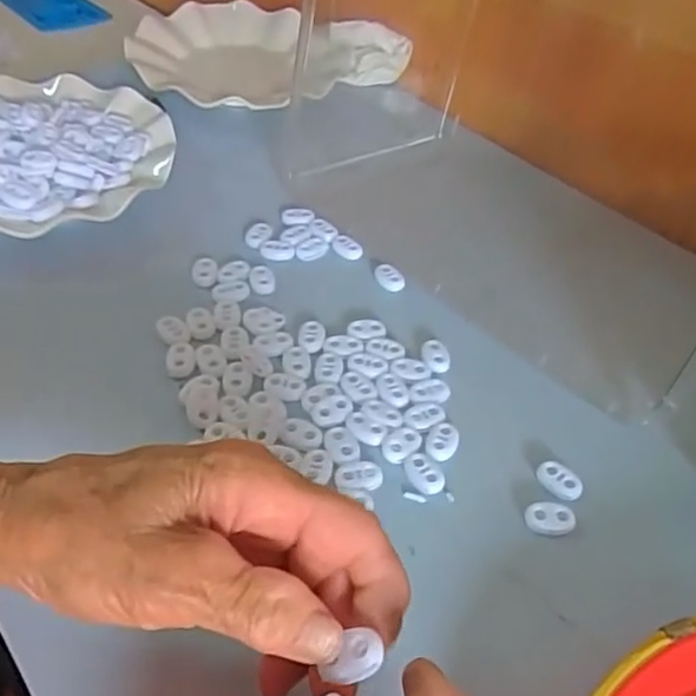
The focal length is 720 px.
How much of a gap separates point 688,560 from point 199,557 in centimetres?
22.7

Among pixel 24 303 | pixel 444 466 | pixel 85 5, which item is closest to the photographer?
pixel 444 466

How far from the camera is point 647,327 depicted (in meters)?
0.548

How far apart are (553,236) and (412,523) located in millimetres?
319

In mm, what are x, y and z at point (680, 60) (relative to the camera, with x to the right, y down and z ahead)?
(195, -168, 419)

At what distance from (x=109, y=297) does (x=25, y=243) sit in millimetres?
57

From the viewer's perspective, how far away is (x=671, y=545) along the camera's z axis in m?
0.322

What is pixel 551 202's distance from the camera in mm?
546

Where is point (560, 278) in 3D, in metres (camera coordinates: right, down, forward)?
(0.173, -0.056, 0.580)

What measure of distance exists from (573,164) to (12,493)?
0.470 m

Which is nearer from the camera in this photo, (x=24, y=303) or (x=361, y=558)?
(x=361, y=558)

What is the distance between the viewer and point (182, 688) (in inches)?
10.51

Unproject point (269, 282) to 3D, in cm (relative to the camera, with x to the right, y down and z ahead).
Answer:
(-4.8, -4.0, 43.4)

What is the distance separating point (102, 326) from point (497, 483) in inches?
10.04

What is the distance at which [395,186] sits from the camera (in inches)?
21.49

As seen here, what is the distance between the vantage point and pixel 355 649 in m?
0.213

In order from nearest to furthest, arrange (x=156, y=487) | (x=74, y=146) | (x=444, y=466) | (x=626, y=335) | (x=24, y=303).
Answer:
(x=156, y=487)
(x=444, y=466)
(x=24, y=303)
(x=74, y=146)
(x=626, y=335)

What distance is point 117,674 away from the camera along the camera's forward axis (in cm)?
27.1

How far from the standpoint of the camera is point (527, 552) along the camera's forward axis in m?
0.313

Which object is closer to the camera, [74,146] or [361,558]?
[361,558]

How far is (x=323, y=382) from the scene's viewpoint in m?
0.374

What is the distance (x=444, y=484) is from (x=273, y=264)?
0.189 m

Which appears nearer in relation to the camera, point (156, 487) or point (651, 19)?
point (156, 487)
